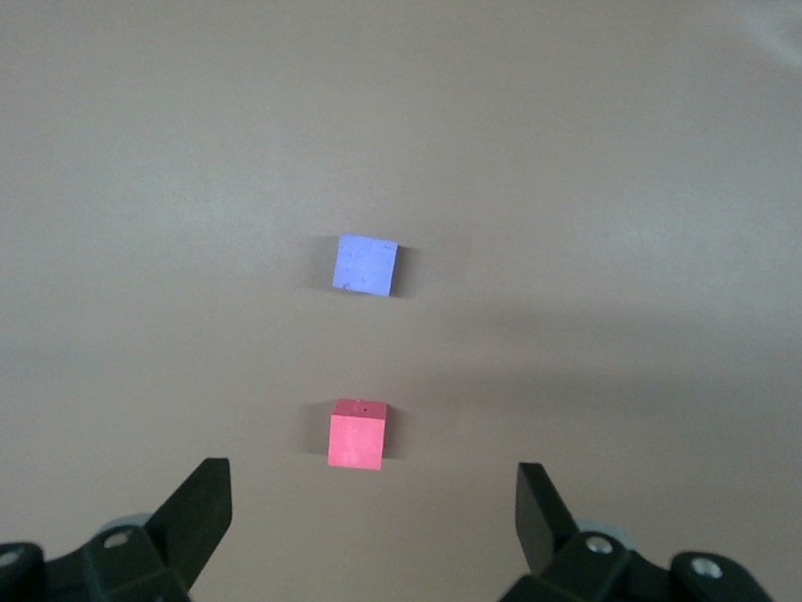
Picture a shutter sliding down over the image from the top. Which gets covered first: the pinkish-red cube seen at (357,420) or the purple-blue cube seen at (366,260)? The purple-blue cube
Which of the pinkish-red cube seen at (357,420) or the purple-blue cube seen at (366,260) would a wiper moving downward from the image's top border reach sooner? The purple-blue cube
